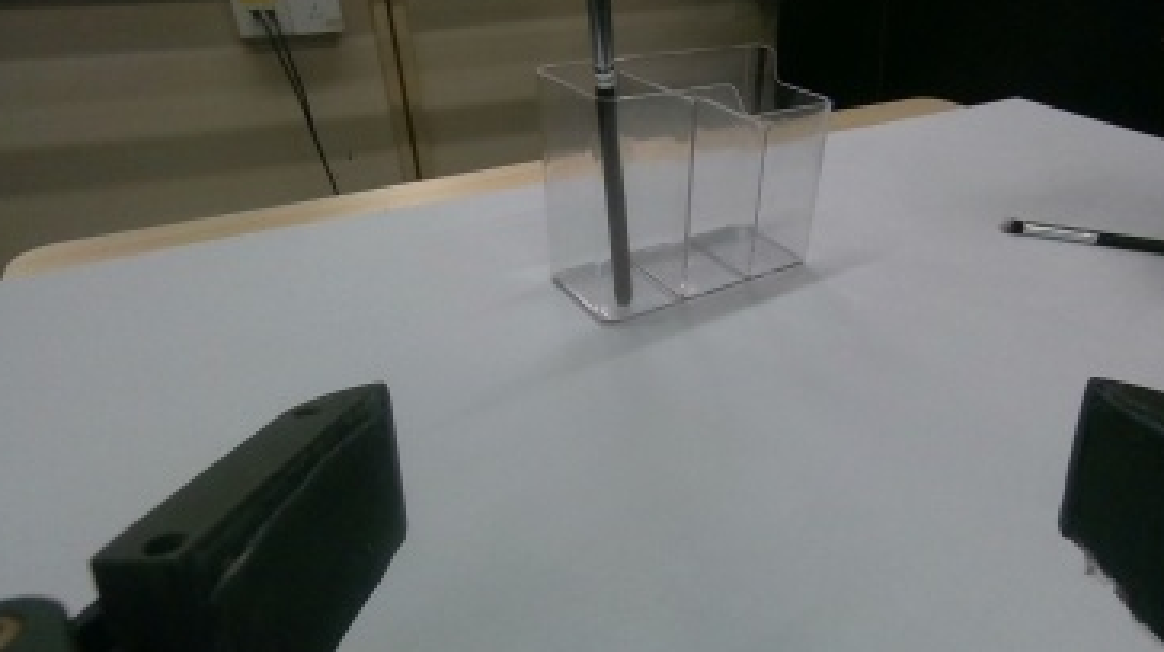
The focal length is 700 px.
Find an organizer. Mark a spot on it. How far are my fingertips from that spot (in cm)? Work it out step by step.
Where the fingertips would meet: pixel (722, 407), depth ≈ 11.4 cm
Organizer: pixel (721, 129), depth ≈ 29.3 cm
Ahead = object depth − fingertip depth = 29.3 − 11.4 = 17.9 cm
Right of the fingertips ≈ 1.5 cm
Down from the fingertips ≈ -10.6 cm
Total distance = √(ahead² + right² + down²) = √(17.9² + 1.5² + (-10.6)²) = 20.9 cm
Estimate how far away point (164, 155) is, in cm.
120.1
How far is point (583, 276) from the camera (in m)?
0.317
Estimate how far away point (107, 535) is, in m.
0.211
